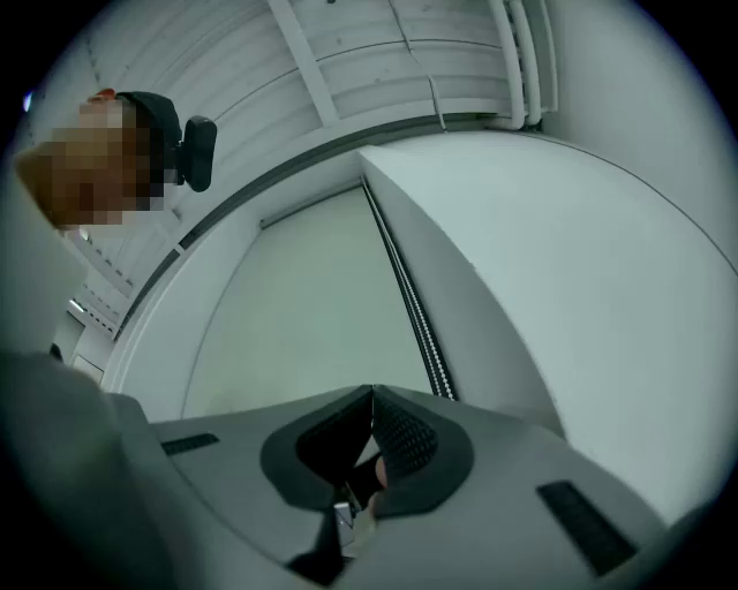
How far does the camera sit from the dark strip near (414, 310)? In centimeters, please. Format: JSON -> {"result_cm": 35.3}
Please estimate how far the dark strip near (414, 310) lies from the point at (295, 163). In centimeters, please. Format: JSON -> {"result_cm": 114.6}
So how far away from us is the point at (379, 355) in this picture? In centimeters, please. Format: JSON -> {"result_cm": 31.5}
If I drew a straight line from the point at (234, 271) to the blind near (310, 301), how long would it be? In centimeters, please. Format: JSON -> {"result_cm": 57.2}
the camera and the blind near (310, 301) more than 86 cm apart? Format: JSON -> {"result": false}
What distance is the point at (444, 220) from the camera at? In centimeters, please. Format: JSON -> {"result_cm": 15.1}
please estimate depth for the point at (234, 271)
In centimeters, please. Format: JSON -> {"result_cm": 70.6}
